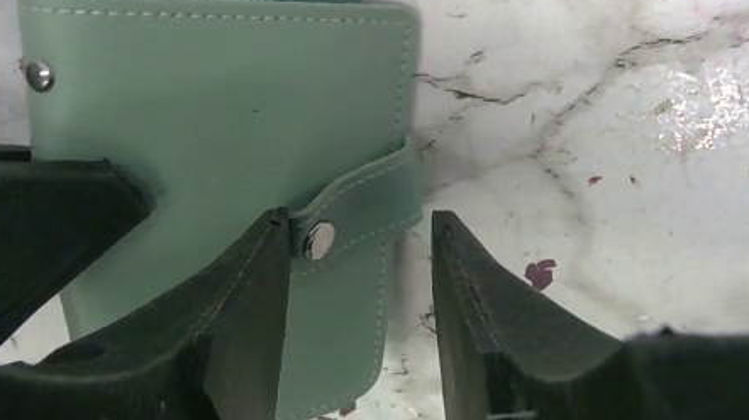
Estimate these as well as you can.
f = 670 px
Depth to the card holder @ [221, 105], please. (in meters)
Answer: 0.140
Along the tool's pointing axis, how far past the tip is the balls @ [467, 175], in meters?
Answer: Not found.
